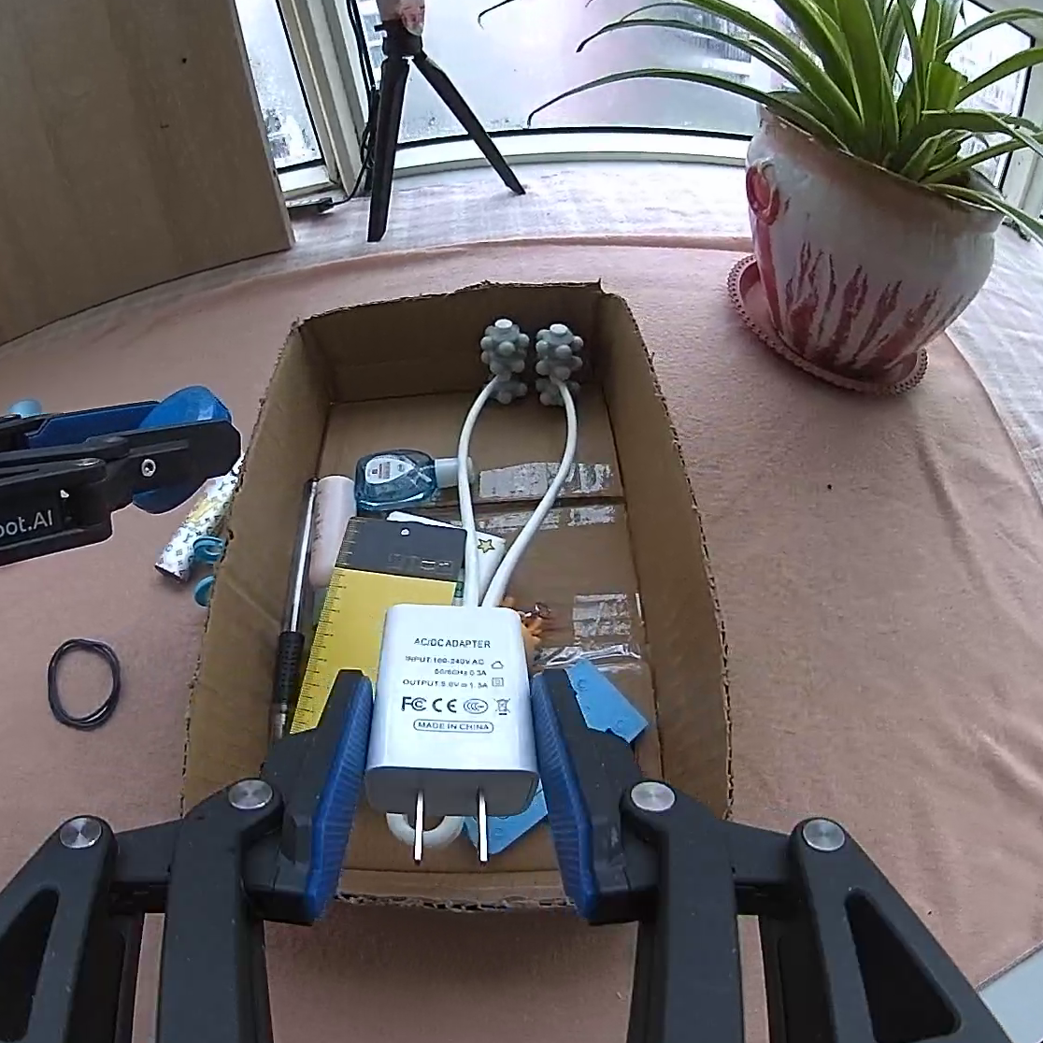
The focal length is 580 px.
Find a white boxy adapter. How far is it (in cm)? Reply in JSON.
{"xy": [454, 735], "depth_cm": 10.9}
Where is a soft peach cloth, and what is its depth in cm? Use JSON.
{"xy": [921, 688], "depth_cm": 19.3}
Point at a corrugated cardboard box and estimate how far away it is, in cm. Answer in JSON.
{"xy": [377, 376], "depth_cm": 31.1}
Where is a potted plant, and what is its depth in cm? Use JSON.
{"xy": [875, 215], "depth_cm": 18.3}
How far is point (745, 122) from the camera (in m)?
0.452
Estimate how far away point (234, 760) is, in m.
0.190
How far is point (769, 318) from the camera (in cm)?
32.6
